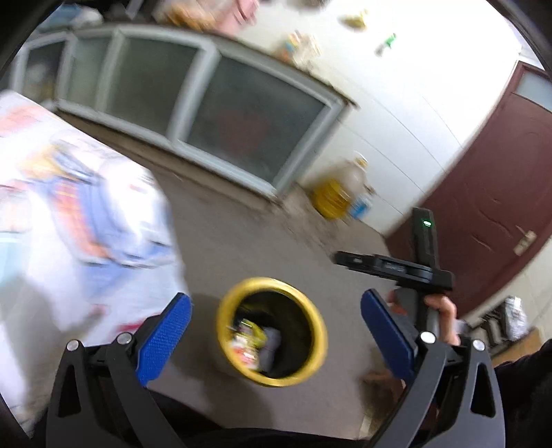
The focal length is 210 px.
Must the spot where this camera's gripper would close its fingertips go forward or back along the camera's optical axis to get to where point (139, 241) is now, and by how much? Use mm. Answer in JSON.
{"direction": "forward", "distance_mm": 106}

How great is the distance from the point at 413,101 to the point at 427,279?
1.561 metres

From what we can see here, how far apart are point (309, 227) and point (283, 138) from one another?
0.608m

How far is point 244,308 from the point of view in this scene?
24.82 inches

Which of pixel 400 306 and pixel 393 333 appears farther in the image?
pixel 400 306

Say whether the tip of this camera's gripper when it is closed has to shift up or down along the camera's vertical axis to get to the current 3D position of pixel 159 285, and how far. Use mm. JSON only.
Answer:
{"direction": "down", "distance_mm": 44}

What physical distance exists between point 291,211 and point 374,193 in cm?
80.2

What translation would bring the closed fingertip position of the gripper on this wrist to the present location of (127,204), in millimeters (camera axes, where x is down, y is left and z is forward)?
(-70, 175, 72)

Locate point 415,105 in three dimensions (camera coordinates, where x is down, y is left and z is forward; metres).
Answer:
(-0.944, -1.018, 1.082)

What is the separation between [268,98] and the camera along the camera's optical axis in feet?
2.537

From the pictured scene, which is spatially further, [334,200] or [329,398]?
[334,200]

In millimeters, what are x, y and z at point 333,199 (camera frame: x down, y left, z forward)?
(-248, -405, 1442)

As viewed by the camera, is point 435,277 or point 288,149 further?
point 288,149

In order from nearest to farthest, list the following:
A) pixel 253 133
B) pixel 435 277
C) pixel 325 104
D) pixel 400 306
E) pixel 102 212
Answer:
pixel 102 212 < pixel 435 277 < pixel 400 306 < pixel 325 104 < pixel 253 133

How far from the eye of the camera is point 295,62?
826mm

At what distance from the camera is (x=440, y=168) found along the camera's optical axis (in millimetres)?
1365

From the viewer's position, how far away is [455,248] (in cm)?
110.7

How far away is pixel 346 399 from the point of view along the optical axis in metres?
0.661

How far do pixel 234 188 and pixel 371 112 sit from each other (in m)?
1.082

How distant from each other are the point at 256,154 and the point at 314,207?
71.0 centimetres

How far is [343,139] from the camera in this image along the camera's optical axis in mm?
1368

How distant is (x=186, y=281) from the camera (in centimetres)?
70.3

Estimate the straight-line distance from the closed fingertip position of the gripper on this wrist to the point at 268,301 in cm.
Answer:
49.9

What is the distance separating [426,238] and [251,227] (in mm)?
903

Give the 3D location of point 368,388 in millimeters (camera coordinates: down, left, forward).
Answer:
(735, -441, 737)

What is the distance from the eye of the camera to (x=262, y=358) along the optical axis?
54.2cm

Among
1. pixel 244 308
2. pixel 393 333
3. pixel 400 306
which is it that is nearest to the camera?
pixel 393 333
